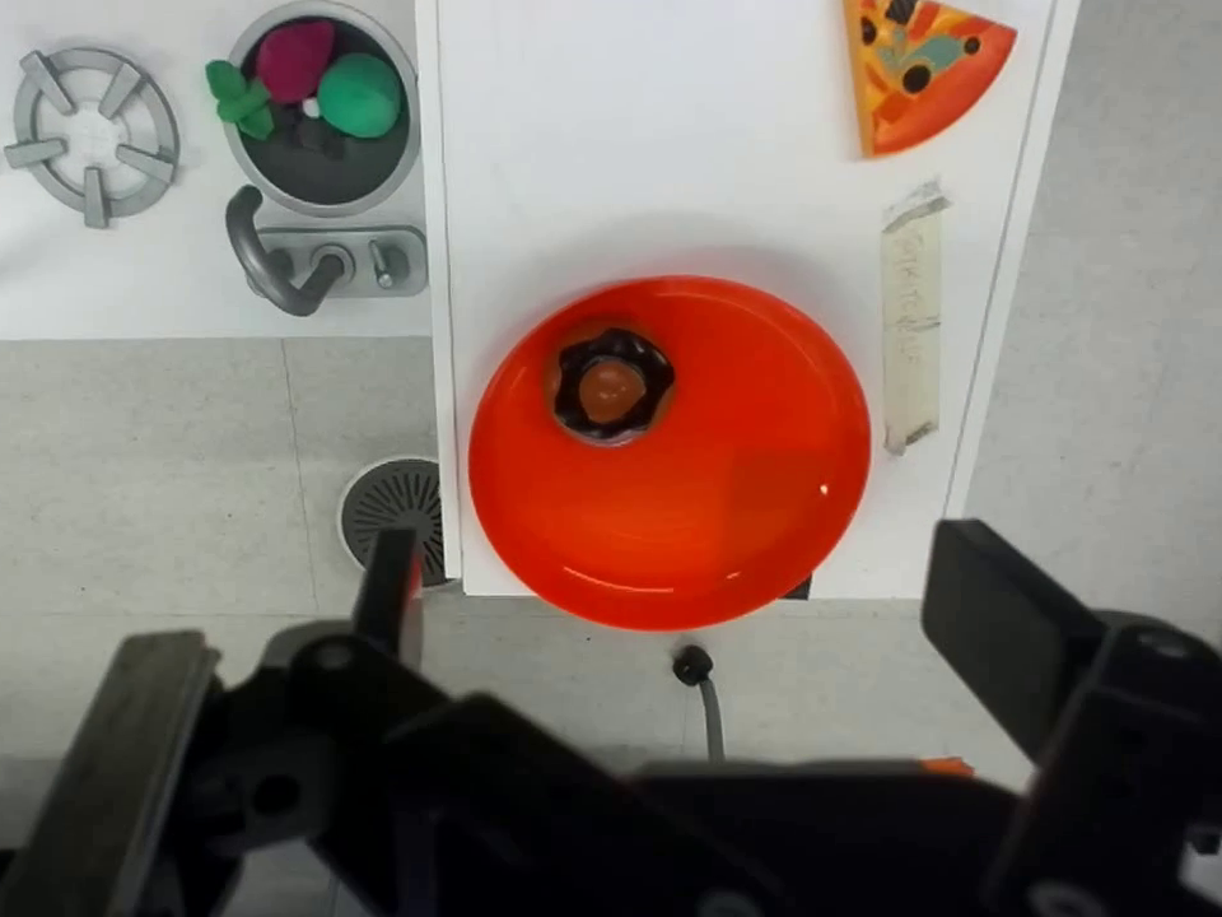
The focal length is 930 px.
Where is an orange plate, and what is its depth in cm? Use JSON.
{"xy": [689, 503], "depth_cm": 46.4}
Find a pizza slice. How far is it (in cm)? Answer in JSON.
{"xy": [926, 77], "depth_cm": 36.4}
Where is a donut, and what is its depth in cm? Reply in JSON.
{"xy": [610, 389], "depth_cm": 41.9}
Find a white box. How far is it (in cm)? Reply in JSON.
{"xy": [612, 140], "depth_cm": 39.5}
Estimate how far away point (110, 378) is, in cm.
136.1
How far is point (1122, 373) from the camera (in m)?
1.289
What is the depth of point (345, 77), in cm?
75.6
